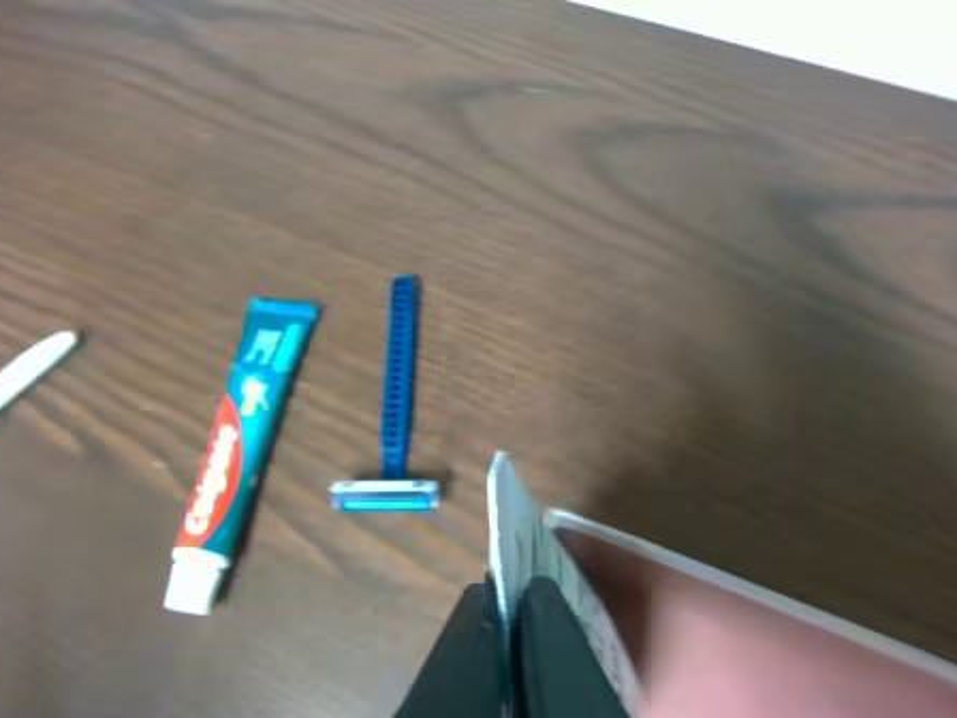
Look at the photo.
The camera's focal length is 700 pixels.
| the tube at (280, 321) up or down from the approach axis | Down. |
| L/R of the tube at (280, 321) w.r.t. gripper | Left. |
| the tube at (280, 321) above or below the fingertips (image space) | Above. |
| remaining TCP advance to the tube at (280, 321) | 9.4 in. |
